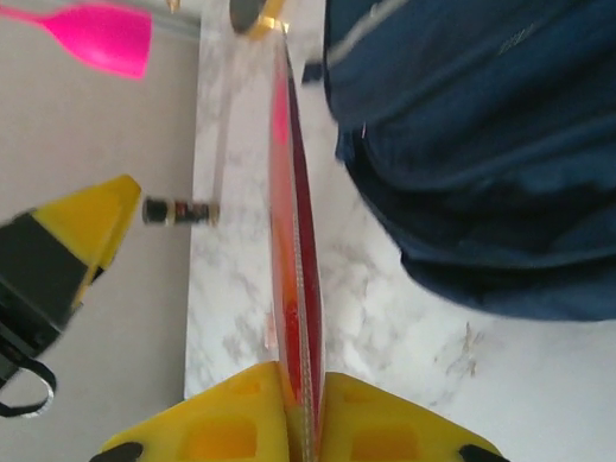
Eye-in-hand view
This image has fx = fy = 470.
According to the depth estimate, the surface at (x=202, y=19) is eighty-four centimetres from the camera.
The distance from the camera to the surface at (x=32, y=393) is seventy-two centimetres.
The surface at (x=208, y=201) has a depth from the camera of seventy-four centimetres.
